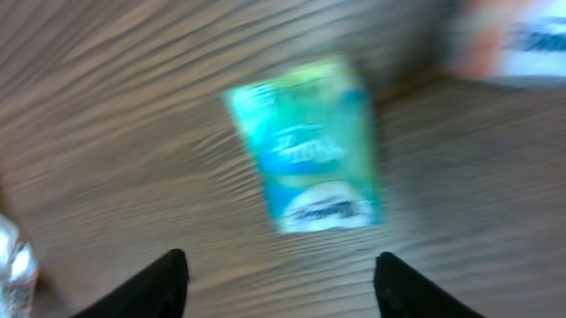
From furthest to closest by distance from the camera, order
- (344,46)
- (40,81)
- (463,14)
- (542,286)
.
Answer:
(40,81) → (542,286) → (344,46) → (463,14)

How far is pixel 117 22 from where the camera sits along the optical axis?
14.8cm

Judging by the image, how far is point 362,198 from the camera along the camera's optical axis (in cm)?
12.4

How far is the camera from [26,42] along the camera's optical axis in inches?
6.61

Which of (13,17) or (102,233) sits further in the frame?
(102,233)

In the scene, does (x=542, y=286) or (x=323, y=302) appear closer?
(x=542, y=286)

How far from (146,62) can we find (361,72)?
0.357ft

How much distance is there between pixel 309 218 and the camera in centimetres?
13.4

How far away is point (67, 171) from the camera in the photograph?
20.3 cm

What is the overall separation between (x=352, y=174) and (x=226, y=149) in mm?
74

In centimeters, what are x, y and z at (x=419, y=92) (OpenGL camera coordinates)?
(5.8, 2.9, -12.6)

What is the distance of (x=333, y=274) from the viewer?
180 mm

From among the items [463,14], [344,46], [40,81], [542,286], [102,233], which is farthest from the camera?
[102,233]

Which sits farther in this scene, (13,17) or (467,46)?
(13,17)

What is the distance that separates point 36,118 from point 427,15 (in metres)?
0.232

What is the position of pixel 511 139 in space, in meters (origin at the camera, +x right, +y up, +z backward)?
(0.097, 0.008, -0.124)

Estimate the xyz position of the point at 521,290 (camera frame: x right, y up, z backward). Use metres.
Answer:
(0.124, -0.068, -0.152)

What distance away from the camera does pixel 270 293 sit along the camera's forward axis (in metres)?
0.202

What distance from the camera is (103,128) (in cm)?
18.0

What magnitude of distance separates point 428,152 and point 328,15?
0.247 feet

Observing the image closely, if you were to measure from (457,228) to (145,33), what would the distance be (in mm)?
185

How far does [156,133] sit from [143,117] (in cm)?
1.1

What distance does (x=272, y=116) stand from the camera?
0.382ft
